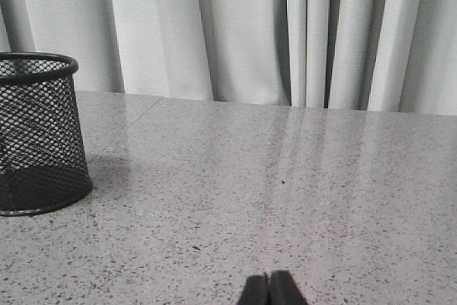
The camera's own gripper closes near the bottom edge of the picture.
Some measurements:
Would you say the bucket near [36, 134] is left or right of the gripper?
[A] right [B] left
B

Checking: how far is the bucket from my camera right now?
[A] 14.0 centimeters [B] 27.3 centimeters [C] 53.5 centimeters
B

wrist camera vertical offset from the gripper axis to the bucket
1.1 centimeters up

